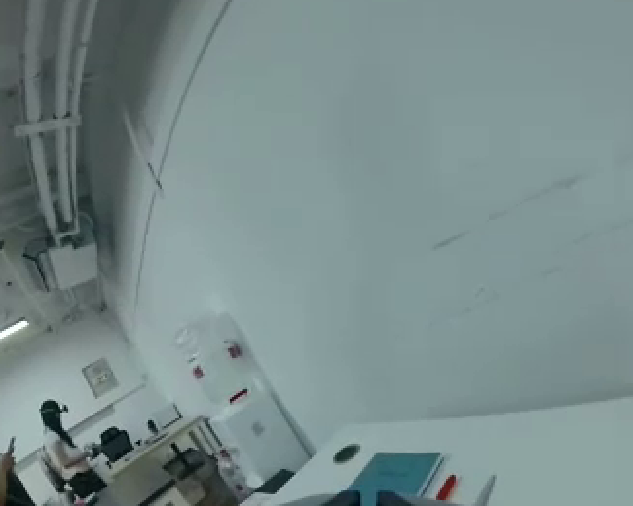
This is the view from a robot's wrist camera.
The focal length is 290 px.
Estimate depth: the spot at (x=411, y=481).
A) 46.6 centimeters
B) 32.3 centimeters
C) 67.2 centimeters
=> B) 32.3 centimeters
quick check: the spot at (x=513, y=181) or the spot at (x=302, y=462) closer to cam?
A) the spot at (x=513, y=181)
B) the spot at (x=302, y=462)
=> A) the spot at (x=513, y=181)
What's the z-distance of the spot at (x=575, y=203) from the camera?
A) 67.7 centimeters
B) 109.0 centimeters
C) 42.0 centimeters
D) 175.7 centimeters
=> C) 42.0 centimeters
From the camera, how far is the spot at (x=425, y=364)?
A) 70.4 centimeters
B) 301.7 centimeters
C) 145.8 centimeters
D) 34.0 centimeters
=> A) 70.4 centimeters
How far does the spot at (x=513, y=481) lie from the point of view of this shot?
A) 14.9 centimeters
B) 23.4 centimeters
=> B) 23.4 centimeters
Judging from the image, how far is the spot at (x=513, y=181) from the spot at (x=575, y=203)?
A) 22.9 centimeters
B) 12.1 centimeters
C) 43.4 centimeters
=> B) 12.1 centimeters
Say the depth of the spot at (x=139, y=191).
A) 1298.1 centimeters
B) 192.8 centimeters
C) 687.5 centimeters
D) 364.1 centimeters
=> B) 192.8 centimeters
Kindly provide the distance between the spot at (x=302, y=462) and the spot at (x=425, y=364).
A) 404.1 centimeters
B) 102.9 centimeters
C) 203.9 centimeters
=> B) 102.9 centimeters
